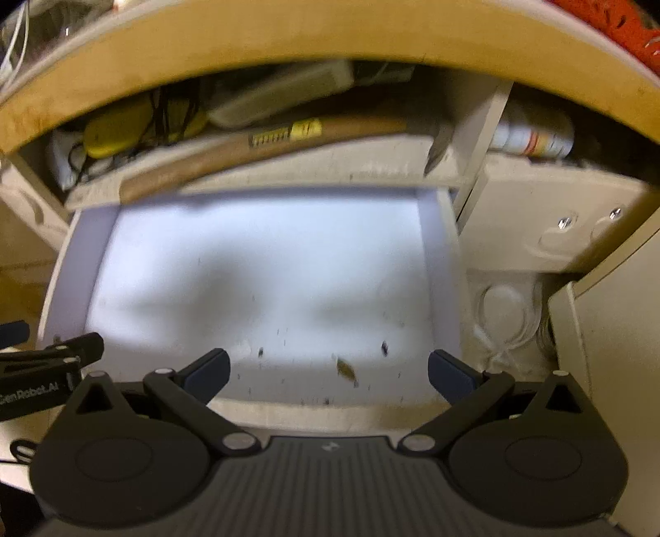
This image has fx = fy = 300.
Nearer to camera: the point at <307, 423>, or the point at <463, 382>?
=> The point at <463, 382>
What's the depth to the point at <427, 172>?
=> 24.7 cm
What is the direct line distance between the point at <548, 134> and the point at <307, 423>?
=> 32.3 cm
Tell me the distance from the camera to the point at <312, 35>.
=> 12.6 cm
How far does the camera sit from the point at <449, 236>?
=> 24.2 cm
